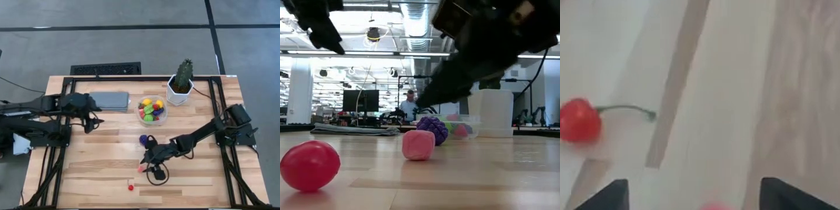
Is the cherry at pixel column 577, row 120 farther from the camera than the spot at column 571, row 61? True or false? False
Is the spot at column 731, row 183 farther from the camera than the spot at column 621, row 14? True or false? False
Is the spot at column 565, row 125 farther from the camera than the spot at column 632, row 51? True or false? False
